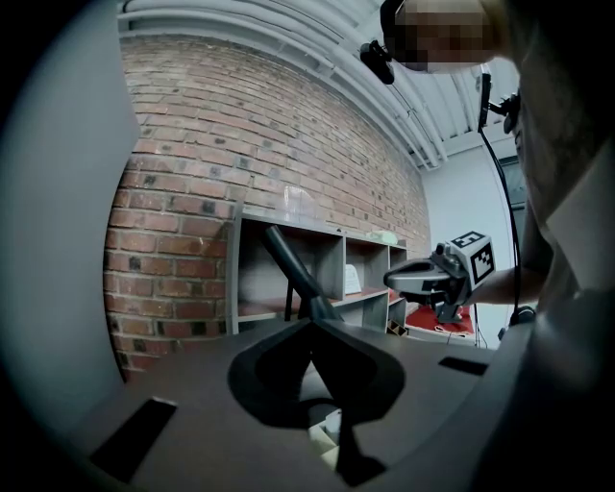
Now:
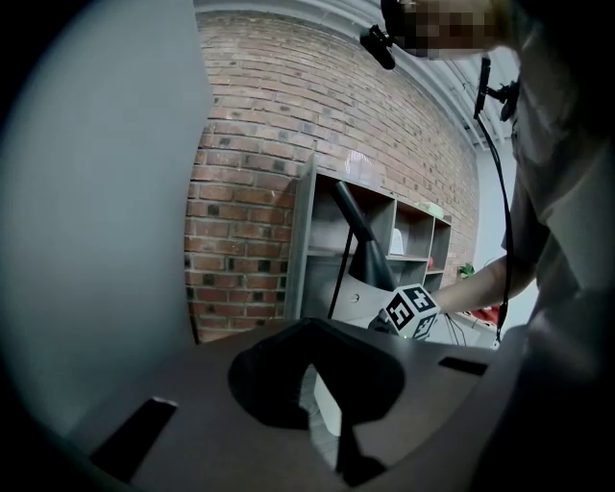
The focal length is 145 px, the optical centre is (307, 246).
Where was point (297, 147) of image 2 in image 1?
[231, 184]
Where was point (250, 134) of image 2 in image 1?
[178, 170]
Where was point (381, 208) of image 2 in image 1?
[328, 246]
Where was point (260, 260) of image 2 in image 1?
[193, 322]
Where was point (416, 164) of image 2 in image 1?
[364, 194]
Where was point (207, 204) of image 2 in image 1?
[128, 256]
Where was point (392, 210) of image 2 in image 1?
[341, 248]
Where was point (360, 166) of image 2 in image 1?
[301, 203]
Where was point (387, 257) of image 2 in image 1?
[341, 301]
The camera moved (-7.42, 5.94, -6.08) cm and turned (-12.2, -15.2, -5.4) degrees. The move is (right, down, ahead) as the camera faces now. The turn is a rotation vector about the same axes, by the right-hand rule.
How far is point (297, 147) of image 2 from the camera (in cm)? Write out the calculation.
Same point in image 1: (231, 184)
Lens distortion: too large to triangulate
Estimated depth ≈ 46.6 cm
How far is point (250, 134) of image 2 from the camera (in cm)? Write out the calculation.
Same point in image 1: (178, 170)
Lens distortion: too large to triangulate
Estimated depth ≈ 41.0 cm
